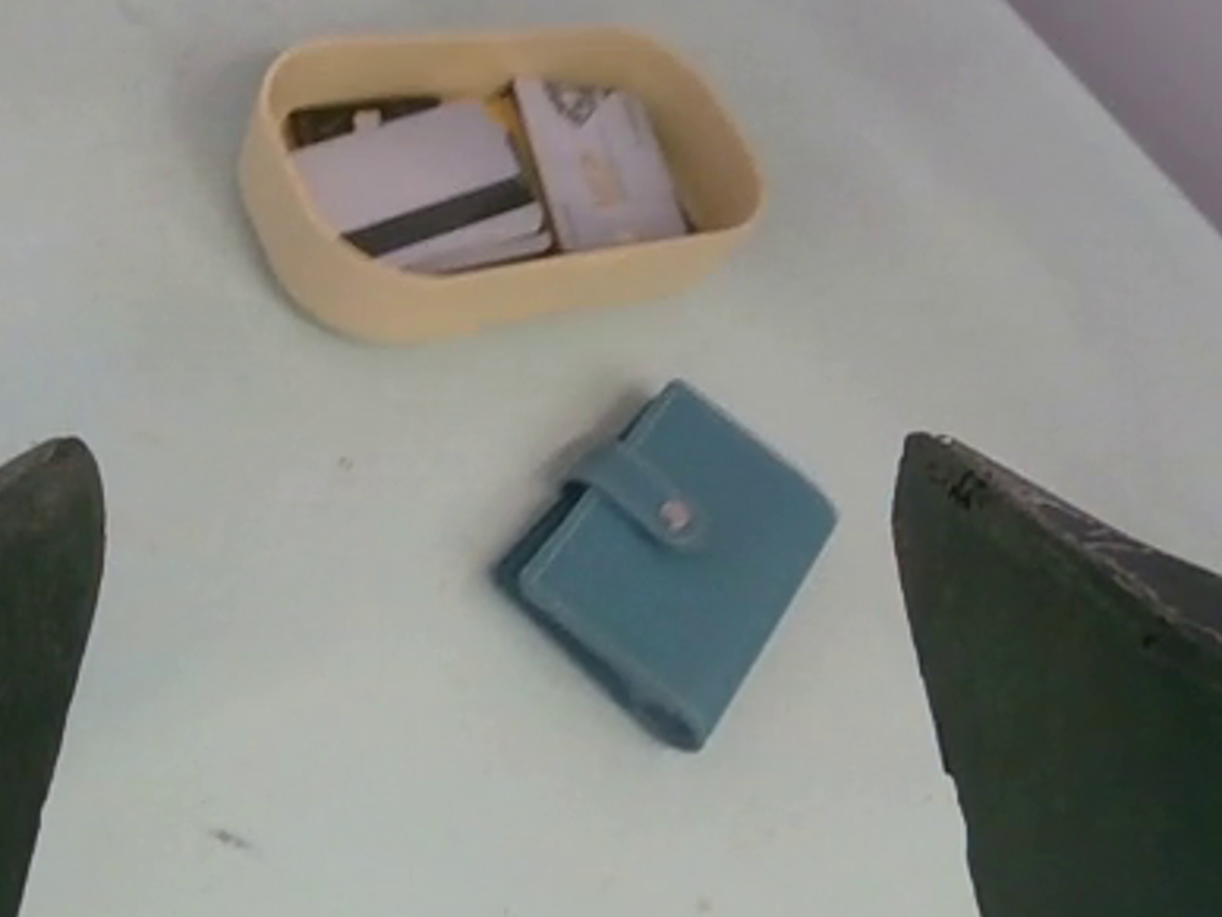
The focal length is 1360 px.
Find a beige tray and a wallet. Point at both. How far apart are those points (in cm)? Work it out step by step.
Beige tray: at (379, 300), depth ≈ 41.4 cm
Wallet: at (656, 568), depth ≈ 41.0 cm
Offset in the image plane ≈ 11.7 cm
Depth offset = 41.4 − 41.0 = 0.4 cm
Total distance = √(offset in the image plane² + depth offset²) = √(11.7² + 0.4²) = 11.7 cm
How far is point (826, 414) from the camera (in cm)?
51.0
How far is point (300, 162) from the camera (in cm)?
45.2
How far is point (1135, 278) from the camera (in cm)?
65.1
